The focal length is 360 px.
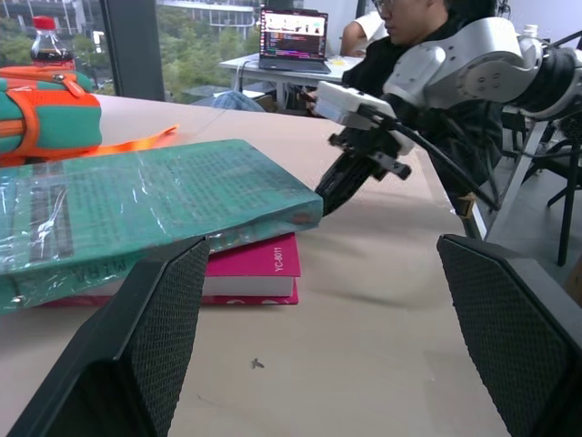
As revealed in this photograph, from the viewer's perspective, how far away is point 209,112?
706mm

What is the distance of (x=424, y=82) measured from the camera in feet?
1.010

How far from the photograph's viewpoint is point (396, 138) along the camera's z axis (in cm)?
29.8

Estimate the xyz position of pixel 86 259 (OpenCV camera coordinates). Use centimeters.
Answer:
(-12.0, 2.4, 21.0)

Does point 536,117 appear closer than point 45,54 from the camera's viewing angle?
Yes

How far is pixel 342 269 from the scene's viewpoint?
301 mm

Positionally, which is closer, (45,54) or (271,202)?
(271,202)

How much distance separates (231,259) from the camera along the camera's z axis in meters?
0.260

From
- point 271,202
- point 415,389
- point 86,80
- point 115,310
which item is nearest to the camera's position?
point 115,310

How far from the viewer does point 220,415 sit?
0.618 ft

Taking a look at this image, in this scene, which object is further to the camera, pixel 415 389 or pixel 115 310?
pixel 415 389

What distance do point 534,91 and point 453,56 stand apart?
7.7 cm

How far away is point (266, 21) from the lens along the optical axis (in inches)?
51.77

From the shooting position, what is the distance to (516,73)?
29.2 cm

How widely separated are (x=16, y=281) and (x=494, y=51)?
0.362m

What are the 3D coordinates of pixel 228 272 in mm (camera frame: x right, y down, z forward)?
(-43, 37, 250)

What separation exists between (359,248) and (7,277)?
0.256 m

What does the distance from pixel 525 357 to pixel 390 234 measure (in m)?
0.292

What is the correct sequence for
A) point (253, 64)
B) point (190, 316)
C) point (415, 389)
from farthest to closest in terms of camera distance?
1. point (253, 64)
2. point (415, 389)
3. point (190, 316)

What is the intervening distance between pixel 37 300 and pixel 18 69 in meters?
0.393

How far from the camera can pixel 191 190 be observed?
292 mm

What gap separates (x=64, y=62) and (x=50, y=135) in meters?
0.213

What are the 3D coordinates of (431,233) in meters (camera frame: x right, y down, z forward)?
(0.142, 0.014, 0.363)
